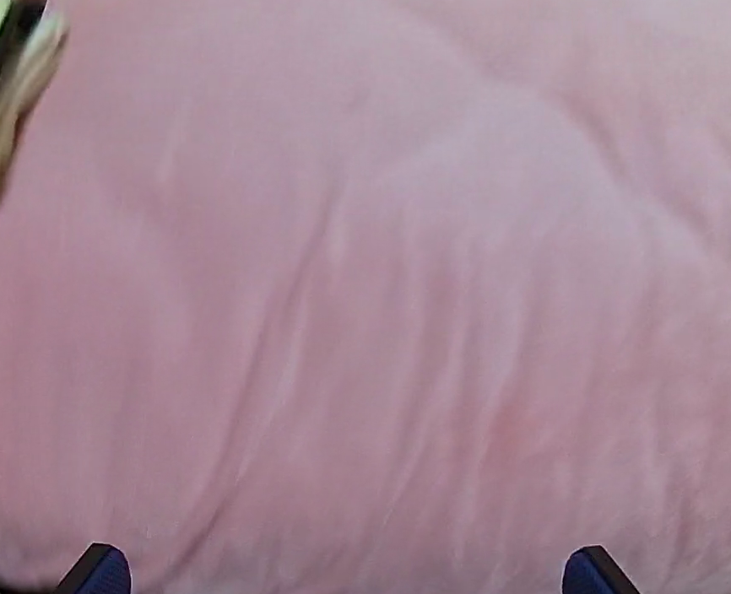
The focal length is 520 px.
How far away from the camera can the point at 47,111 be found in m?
0.443

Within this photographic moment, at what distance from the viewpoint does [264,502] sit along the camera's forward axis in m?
0.294

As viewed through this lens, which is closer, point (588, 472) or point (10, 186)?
point (588, 472)

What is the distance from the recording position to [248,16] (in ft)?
1.582

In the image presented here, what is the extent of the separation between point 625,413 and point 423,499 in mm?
149

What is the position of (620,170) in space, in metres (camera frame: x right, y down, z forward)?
(0.212, -0.115, 0.393)

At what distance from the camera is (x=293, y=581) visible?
28.8 cm

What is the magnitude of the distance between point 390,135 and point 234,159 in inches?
4.85

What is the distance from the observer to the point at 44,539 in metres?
0.285

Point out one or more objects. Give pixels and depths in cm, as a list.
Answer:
- pink plush-covered bed (385, 238): 36.0 cm

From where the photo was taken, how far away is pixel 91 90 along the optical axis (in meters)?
0.449

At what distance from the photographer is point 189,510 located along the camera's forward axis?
0.293 metres

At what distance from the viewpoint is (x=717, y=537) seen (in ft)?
0.932

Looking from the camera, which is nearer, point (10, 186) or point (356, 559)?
point (356, 559)

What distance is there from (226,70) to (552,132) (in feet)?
0.959

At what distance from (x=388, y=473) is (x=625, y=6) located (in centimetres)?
59.5

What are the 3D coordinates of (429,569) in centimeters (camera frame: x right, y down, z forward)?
(4.1, 16.6, 28.7)
